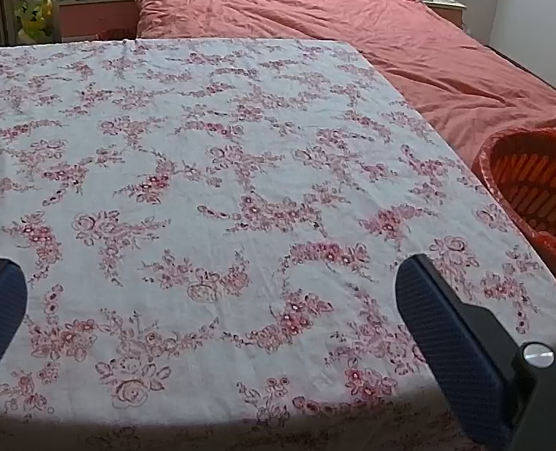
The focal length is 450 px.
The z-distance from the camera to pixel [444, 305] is 0.101 m.
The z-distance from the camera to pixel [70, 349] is 0.231 m.
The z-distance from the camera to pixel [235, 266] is 0.301 m.
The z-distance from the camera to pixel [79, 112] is 0.434 m.
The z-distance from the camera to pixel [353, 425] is 0.239 m.
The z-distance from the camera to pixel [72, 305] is 0.254 m.
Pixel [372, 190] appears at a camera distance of 0.384 m.
